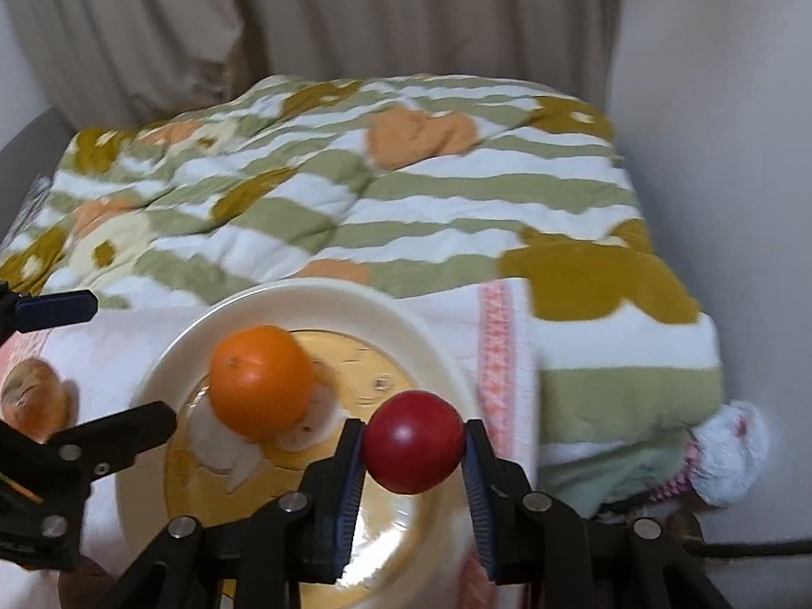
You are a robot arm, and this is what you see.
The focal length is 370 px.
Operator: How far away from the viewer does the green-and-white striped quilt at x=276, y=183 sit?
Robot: approx. 60.5 centimeters
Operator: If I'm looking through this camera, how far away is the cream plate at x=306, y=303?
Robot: approx. 21.3 centimeters
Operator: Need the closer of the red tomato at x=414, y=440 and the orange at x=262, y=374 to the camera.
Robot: the red tomato
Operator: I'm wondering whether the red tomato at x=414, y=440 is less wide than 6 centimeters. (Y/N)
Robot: Y
